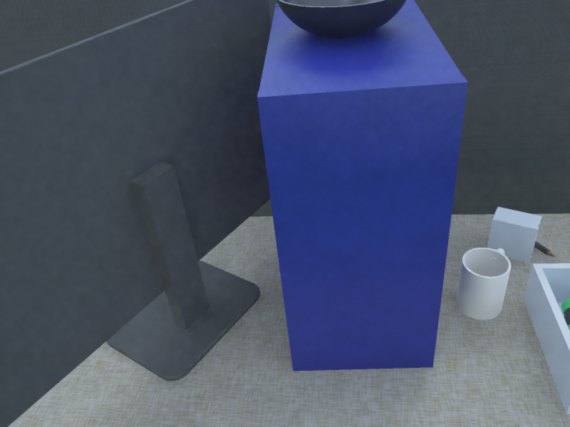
Give me the range from the camera to the box located at [514, 233]. In m, please. A rough figure will do.
Answer: 0.86 meters.
Which has more distance from the camera: the bowl located at [340, 16] or the mug located at [481, 289]?
Answer: The mug.
What distance is the monitor located at [123, 194] from the camera at in m? A rough figure will do.
Answer: 0.66 meters.
distance camera the surface at [534, 250]
In m, please. A rough figure will do.
Answer: 0.90 meters.
Compare the depth of the surface at [223, 213] and the surface at [7, 377]; which is closer to the camera?
Answer: The surface at [7, 377].
